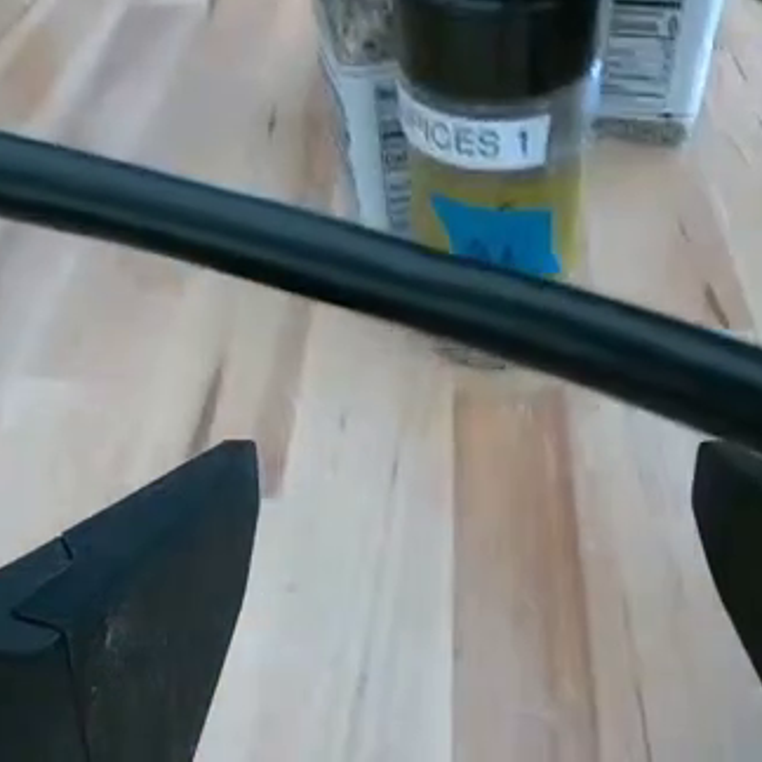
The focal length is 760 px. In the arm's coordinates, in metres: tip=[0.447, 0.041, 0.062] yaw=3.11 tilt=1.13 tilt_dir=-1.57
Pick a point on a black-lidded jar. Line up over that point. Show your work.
Black-lidded jar: at (492, 116)
Going straight down, the gripper lands at: (476, 666)
Error right in the picture ≈ 0.007 m
Error up in the picture ≈ 0.081 m
Picture right, in the arm's axes = (cos(yaw), sin(yaw)) = (cos(3.11), sin(3.11)) = (-1.000, 0.032)
Picture up, in the arm's axes = (-sin(yaw), cos(yaw)) = (-0.032, -1.000)
Move = error right · picture right + error up · picture up = 0.007 · (-1.000, 0.032) + 0.081 · (-0.032, -1.000) = (-0.010, -0.081) m
Target = tip + move = (0.447, 0.041) + (-0.010, -0.081) = (0.437, -0.040) m
Length of the move = √((-0.010)² + (-0.081)²) = 0.082 m
Lined up already (within 0.02 m)? 0.082 ≥ 0.02, so no
